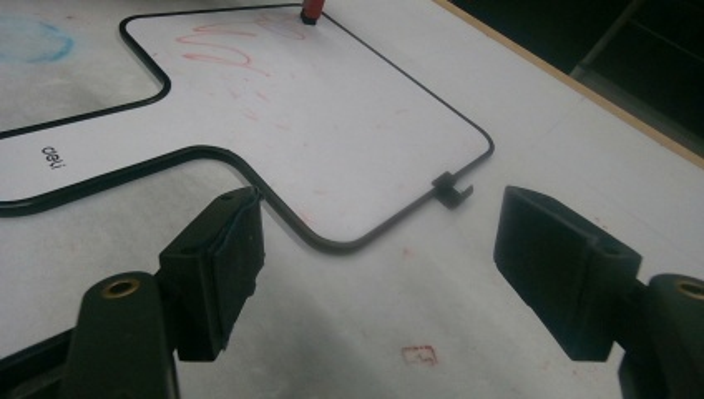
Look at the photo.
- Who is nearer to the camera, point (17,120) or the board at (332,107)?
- Point (17,120)
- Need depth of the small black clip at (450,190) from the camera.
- 19.6 cm
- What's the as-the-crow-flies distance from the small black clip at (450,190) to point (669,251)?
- 15.4 cm
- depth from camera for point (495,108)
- 28.5 cm
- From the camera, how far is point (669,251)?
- 22.5 cm
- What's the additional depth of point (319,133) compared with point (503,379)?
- 5.9 cm
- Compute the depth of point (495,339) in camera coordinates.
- 14.9 cm
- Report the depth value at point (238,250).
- 8.1 cm
